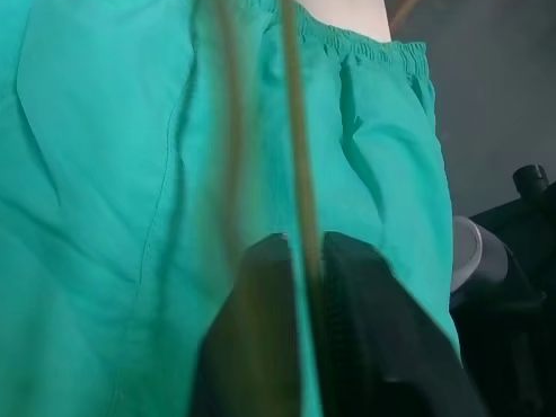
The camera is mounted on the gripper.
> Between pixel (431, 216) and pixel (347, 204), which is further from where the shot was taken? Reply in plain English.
Out of pixel (347, 204) and pixel (431, 216), the one further from the camera is pixel (431, 216).
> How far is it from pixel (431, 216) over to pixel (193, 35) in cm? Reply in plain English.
The segment joining pixel (431, 216) and pixel (193, 35) has a length of 14.3 centimeters.
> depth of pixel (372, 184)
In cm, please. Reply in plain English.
In camera coordinates, pixel (372, 184) has a depth of 20.0 centimeters.
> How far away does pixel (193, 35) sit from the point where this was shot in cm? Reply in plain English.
Pixel (193, 35) appears at a camera distance of 18.8 centimeters.
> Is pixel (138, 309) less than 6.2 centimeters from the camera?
No
